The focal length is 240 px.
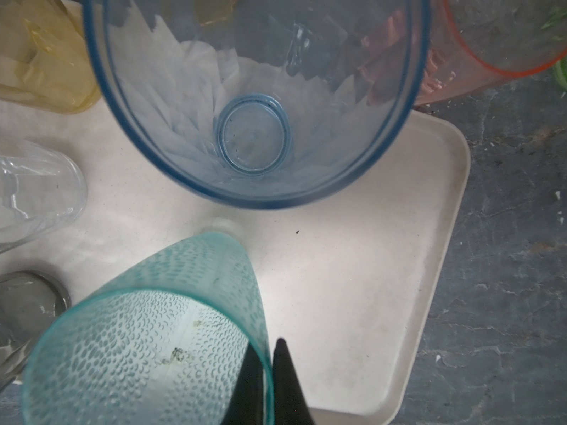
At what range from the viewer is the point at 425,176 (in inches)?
8.62

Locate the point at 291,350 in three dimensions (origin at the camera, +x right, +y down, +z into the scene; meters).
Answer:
(0.006, 0.118, 0.217)

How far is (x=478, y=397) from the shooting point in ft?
0.84

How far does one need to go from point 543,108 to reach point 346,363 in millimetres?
285

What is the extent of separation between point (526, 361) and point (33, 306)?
1.449ft

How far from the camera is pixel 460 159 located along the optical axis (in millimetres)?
214

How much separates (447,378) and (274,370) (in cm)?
26.5

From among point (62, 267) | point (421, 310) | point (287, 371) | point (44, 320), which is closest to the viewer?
point (287, 371)

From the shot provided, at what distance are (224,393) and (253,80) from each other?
0.644 ft

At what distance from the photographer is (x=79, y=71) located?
149 mm

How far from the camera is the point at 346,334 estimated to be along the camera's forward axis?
223 mm

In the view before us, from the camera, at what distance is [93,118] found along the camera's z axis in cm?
17.4

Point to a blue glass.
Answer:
[257,110]

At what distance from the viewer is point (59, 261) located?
0.593ft

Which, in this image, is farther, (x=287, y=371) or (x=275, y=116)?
(x=275, y=116)

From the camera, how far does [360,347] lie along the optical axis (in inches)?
8.93

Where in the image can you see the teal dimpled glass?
[150,331]

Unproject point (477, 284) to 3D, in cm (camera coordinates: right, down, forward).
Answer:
(18.7, 6.6, 24.3)

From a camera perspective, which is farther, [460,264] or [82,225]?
[460,264]
